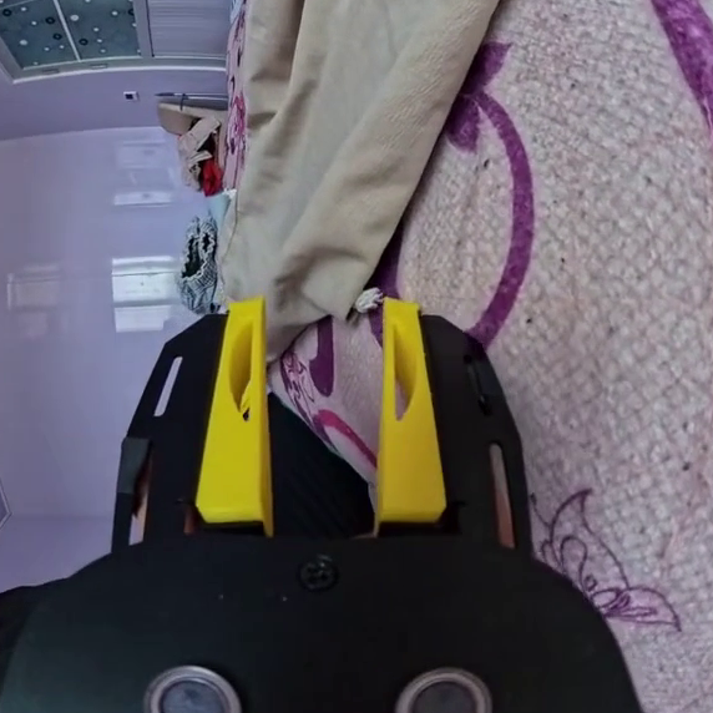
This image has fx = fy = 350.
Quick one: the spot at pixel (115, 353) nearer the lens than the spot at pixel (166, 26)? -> No.
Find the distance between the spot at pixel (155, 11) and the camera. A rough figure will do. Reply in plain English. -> It's about 0.8 m away.
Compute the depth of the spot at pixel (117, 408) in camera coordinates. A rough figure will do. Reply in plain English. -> Estimated at 1.9 m.
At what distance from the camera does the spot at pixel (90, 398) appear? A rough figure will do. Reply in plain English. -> 1.8 m.
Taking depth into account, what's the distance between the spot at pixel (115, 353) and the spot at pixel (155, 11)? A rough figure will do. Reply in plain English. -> About 1.9 m apart.
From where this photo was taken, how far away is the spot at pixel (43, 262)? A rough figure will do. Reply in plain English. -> I'd say 1.6 m.
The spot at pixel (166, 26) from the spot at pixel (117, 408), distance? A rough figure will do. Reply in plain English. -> It comes to 2.1 m.
